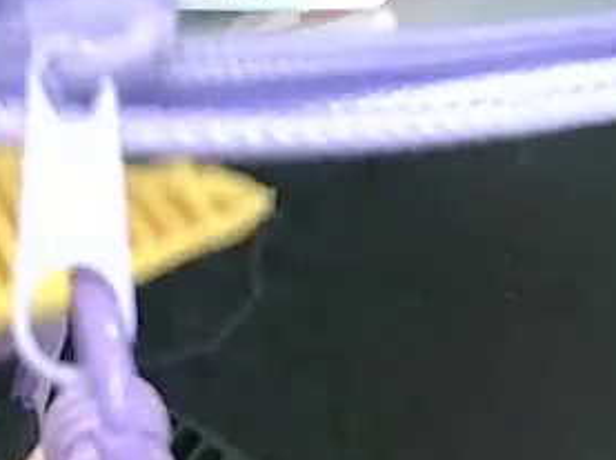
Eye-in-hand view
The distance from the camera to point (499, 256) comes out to 35.2 centimeters.
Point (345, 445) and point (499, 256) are 8.2 centimeters apart.
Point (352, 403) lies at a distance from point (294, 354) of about 2.6 centimeters.
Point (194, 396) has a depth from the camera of 30.9 centimeters.
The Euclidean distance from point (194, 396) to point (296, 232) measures 6.1 centimeters.
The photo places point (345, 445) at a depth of 32.9 centimeters.
